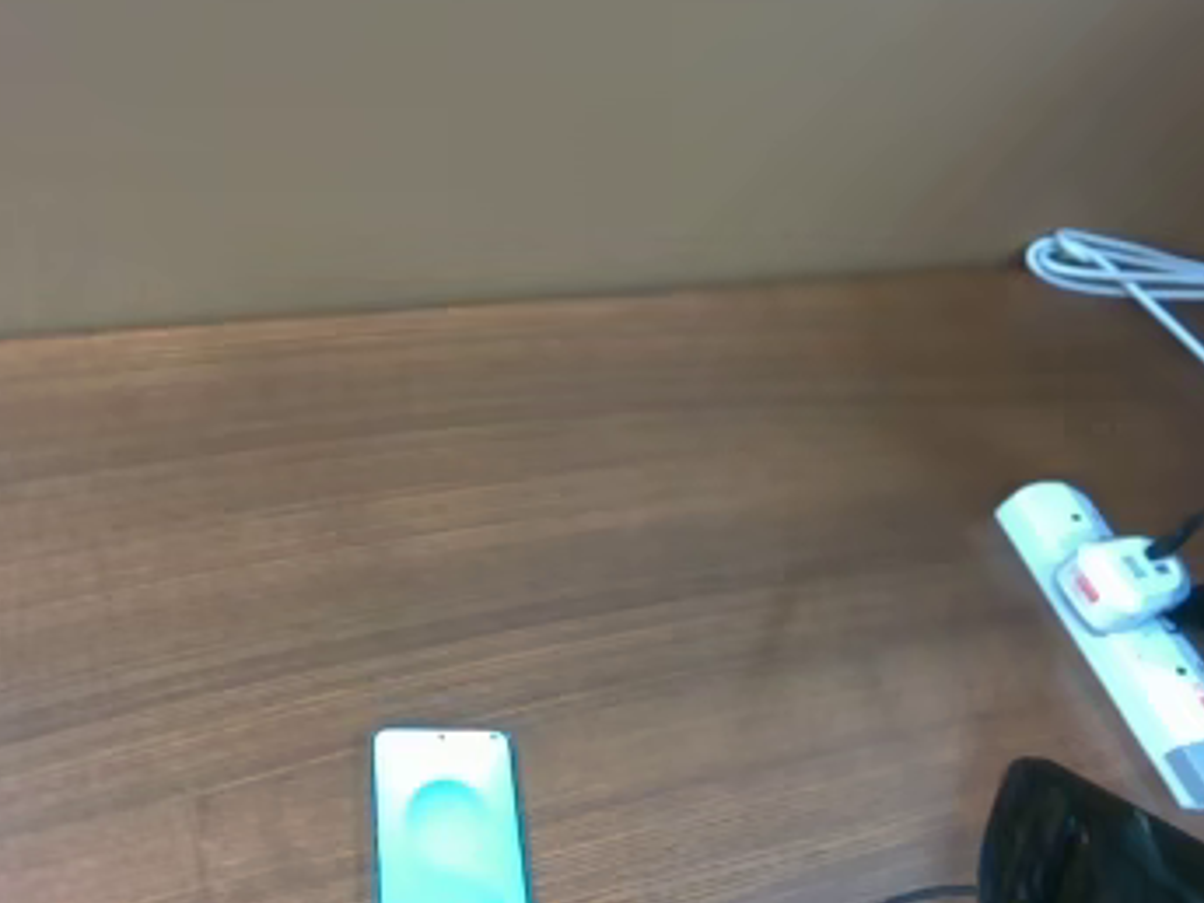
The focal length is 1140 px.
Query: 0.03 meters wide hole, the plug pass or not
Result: Nope.
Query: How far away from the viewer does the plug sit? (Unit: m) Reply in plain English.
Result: From the lens, the plug is about 0.646 meters away.
